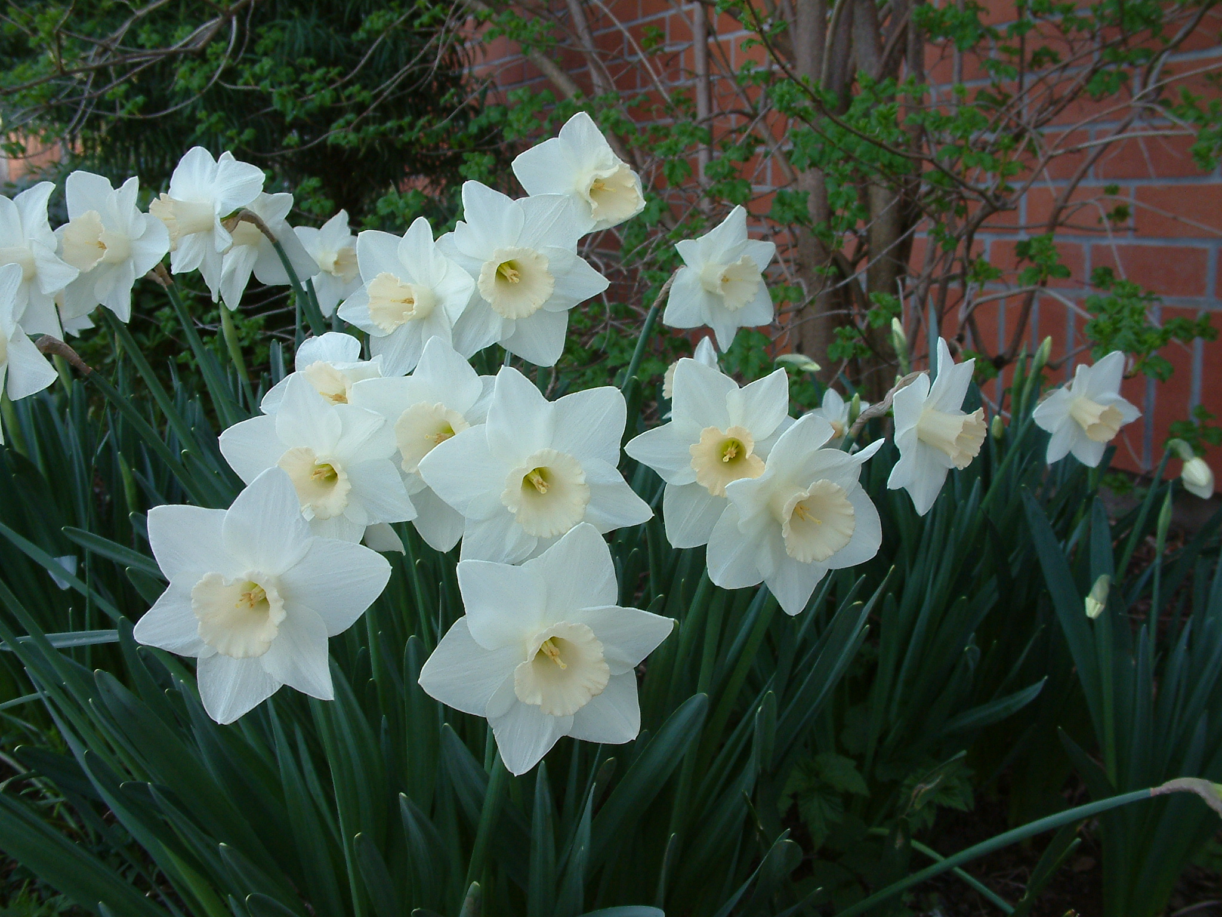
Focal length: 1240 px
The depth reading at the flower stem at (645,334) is 69.3 cm.
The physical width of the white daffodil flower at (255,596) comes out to 9.5 cm.
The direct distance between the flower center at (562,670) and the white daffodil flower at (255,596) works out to 12.4 cm.
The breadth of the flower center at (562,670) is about 3.8 cm.
